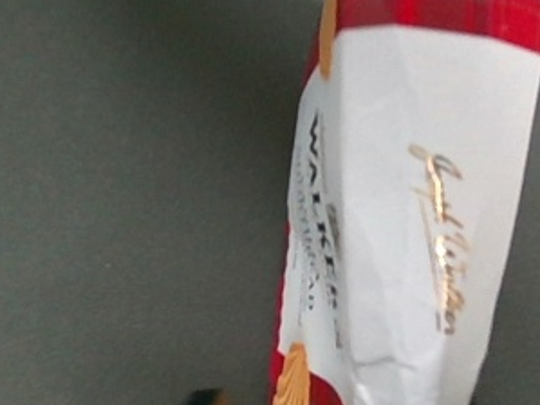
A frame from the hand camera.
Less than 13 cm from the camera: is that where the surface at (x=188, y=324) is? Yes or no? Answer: No.
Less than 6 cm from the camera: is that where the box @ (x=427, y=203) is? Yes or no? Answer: No.
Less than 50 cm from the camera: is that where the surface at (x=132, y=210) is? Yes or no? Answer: Yes.
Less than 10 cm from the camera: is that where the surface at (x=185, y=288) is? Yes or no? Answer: No.
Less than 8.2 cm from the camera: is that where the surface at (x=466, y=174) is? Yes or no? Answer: No.
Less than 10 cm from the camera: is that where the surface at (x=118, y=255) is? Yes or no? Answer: No.
